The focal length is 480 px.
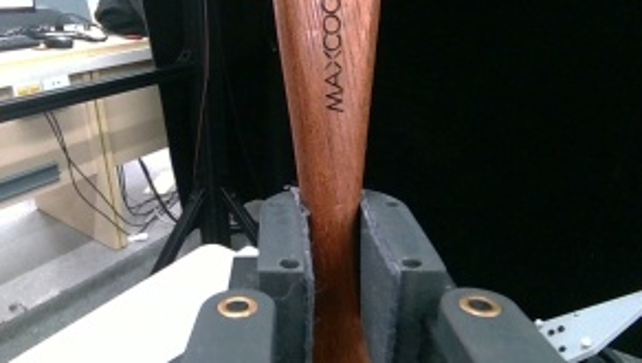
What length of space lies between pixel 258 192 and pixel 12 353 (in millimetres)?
887

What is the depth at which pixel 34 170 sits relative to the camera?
1.405 m

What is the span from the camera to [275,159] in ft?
5.135

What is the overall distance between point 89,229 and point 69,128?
49.4cm

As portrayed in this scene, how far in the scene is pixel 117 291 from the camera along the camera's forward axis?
1.524 m

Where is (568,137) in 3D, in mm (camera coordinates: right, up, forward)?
(498, 87, 1016)

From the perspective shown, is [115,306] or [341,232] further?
[115,306]

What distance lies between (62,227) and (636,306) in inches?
78.15

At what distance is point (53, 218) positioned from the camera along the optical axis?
1909 mm

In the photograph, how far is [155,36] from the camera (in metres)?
1.308

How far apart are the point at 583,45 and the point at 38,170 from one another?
1.467 metres

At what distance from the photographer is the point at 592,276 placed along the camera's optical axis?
108.0 cm

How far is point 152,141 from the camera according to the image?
1778 millimetres

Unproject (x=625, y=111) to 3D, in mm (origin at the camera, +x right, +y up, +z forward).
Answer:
(568, 130, 951)

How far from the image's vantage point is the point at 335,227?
10.1 cm

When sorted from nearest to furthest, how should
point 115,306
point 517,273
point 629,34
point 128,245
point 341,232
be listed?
point 341,232 → point 115,306 → point 629,34 → point 517,273 → point 128,245

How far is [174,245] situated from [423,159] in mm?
786

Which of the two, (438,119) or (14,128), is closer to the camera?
(438,119)

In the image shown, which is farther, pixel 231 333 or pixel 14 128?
pixel 14 128

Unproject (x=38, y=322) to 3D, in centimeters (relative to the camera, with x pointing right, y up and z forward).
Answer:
(-86.2, -42.9, 136.1)

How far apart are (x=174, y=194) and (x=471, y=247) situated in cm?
126.2

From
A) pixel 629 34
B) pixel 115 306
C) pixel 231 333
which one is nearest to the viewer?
pixel 231 333

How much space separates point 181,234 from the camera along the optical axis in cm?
147.1
